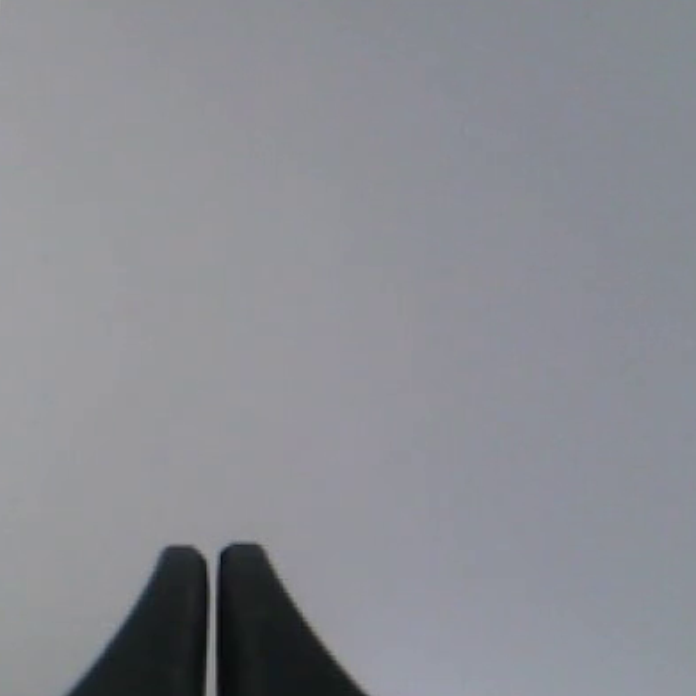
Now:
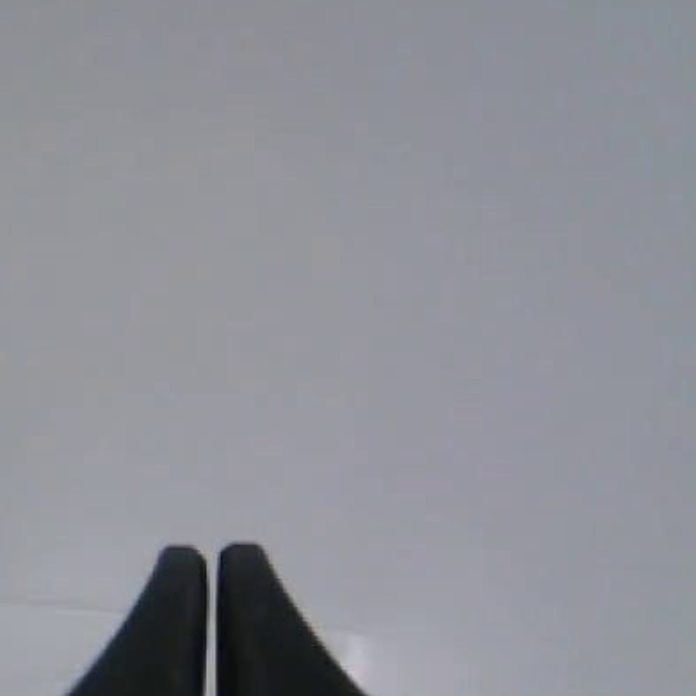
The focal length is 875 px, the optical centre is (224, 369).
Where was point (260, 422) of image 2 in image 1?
[610, 546]
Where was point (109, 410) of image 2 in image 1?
[442, 522]
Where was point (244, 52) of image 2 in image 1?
[585, 160]
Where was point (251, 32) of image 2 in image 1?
[593, 140]
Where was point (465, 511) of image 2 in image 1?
out of view
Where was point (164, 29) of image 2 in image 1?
[498, 145]
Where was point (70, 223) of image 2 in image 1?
[402, 336]
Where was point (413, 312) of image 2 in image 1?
out of view
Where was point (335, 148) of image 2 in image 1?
[694, 252]
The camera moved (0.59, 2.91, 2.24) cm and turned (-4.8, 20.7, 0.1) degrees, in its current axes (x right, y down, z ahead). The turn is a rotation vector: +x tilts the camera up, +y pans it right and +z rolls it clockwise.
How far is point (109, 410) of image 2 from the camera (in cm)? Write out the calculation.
Match in image 1: (442, 522)
Lens distortion: small
Without the rotation = (442, 522) rotated by (4.8, -20.7, -0.1) degrees = (120, 444)
Parallax in y = 444 - 410 = 34 px
Pixels from centre = 444 - 369 = 75 px
Depth = (focal length × move down - pixels from centre × move ahead) / parallax = (875 × 2.91 - 75 × 2.24) / 34 = (2546.25 - 168) / 34 = 2378.25 / 34 = 69.9 cm
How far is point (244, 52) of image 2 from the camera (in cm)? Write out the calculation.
Match in image 1: (585, 160)
Lens distortion: small
Without the rotation = (585, 160) rotated by (4.8, -20.7, -0.1) degrees = (254, 99)
Parallax in y = 99 - 52 = 47 px
Pixels from centre = 99 - 369 = -270 px
Depth = (focal length × move down - pixels from centre × move ahead) / parallax = (875 × 2.91 - (-270) × 2.24) / 47 = (2546.25 - (-604.8)) / 47 = 3151.05 / 47 = 67.0 cm
